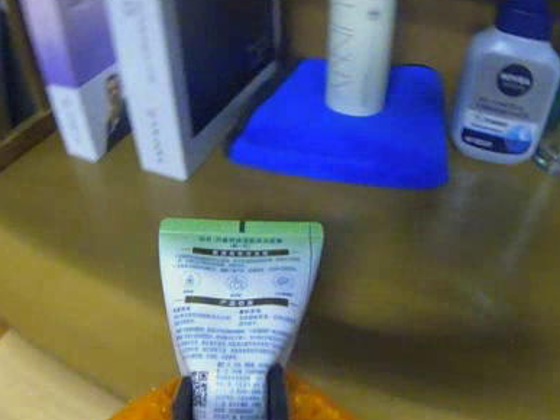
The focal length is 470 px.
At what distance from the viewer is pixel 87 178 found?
308 mm

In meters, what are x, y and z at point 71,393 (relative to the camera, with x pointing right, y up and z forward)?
(-0.147, -0.154, 0.295)

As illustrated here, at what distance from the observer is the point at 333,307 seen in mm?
230

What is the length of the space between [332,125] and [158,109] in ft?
0.380

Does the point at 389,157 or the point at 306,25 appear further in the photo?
the point at 306,25

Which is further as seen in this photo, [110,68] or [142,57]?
[110,68]

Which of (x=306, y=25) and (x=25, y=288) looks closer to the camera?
(x=25, y=288)

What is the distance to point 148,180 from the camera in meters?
0.305

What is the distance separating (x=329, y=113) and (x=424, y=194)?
0.093 m

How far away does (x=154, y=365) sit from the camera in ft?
0.671

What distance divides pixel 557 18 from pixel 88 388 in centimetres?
48.1

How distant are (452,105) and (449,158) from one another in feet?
0.251

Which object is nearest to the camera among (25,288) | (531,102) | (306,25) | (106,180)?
(25,288)

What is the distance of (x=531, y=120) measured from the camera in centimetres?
28.0

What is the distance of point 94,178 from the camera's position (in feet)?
1.009

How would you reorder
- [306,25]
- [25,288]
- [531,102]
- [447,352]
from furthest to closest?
1. [306,25]
2. [531,102]
3. [25,288]
4. [447,352]

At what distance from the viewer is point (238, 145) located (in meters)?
0.310

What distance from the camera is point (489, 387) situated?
191mm

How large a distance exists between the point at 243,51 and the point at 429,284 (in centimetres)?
21.7

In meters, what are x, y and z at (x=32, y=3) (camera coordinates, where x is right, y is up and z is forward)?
(-0.148, 0.144, 0.233)

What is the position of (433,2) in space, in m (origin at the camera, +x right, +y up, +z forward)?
(0.130, 0.194, 0.342)

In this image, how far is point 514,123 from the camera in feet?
0.934

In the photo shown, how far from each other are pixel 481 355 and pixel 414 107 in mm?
210
